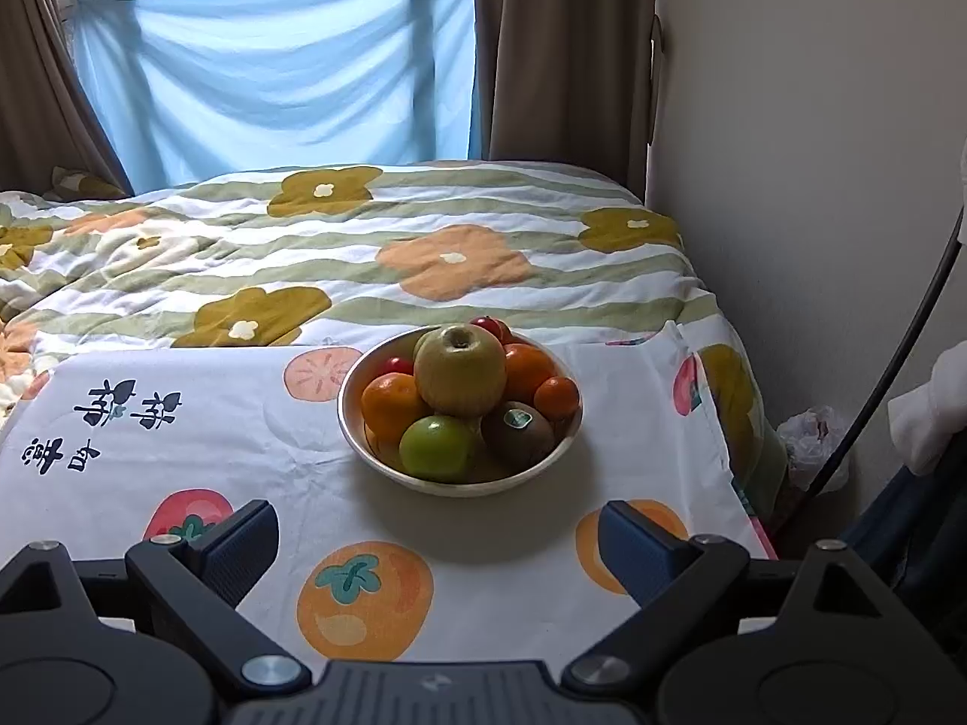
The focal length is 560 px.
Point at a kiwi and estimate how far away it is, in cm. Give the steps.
Position in the image: (519, 432)
Edge pixels: (497, 410), (540, 461)
Size in pixels = √((540 - 497)² + (461 - 410)²) = 67 px
Physical size ≈ 5.1 cm
Depth = focal length · physical size / size in pixels = 560 · 5.1 / 67 = 42.6 cm
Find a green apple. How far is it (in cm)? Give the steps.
Position in the image: (438, 447)
Edge pixels: (401, 439), (474, 457)
Size in pixels = √((474 - 401)² + (457 - 439)²) = 75 px
Physical size ≈ 5.6 cm
Depth = focal length · physical size / size in pixels = 560 · 5.6 / 75 = 41.8 cm
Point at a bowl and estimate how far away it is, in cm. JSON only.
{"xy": [461, 485], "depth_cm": 41.3}
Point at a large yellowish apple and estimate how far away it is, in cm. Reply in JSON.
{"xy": [461, 371], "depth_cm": 40.9}
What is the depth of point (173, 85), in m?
1.495
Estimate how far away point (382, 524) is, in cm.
40.7
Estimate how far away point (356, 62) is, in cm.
152.5
